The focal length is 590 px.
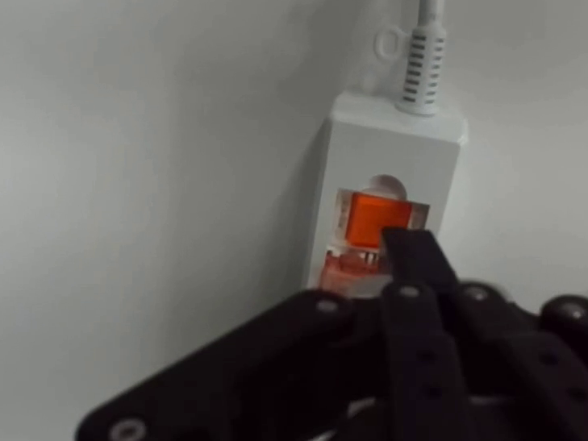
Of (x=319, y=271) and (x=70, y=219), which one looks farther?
(x=70, y=219)

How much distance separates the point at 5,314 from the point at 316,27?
0.735 feet

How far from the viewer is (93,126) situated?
0.857ft

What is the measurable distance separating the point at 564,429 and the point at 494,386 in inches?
0.91

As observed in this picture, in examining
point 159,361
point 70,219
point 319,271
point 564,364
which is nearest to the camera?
point 564,364

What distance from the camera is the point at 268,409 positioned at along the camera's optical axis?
0.350ft

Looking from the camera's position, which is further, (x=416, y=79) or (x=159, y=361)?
(x=159, y=361)

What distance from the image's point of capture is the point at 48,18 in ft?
0.804

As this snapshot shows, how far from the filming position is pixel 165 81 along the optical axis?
0.808ft

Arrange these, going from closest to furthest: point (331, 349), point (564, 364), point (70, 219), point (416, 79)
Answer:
1. point (564, 364)
2. point (331, 349)
3. point (416, 79)
4. point (70, 219)

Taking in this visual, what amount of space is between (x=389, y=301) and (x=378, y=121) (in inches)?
3.62

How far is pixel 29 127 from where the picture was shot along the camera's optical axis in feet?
0.879

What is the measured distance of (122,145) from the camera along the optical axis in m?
0.262

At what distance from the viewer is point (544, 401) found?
8.8 cm

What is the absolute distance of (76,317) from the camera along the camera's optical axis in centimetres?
30.9

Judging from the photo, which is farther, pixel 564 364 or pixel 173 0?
pixel 173 0

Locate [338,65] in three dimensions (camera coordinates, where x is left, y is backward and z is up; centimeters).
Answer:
(-1.7, -23.0, 6.1)

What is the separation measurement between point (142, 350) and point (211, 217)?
0.090 metres

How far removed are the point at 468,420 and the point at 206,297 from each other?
0.714 ft

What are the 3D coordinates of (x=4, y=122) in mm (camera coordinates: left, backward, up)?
(131, -269, 45)

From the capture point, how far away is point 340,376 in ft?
0.409

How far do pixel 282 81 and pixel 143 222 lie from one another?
0.096 meters

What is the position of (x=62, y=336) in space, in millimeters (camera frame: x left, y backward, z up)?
(122, -317, -61)
